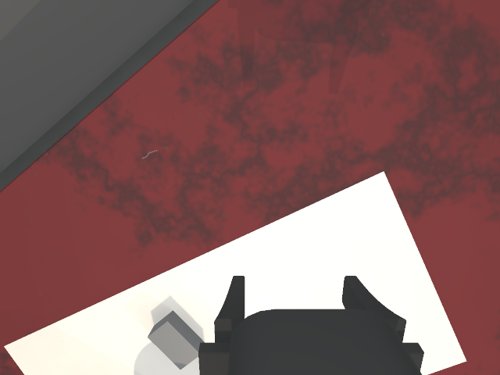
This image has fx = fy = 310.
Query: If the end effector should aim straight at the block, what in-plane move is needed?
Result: 9.3 centimetres left; 11.8 centimetres down
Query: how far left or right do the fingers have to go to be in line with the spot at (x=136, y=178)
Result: 12.6 centimetres left
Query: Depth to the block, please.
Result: About 29.2 centimetres
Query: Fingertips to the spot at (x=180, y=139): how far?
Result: About 16.1 centimetres
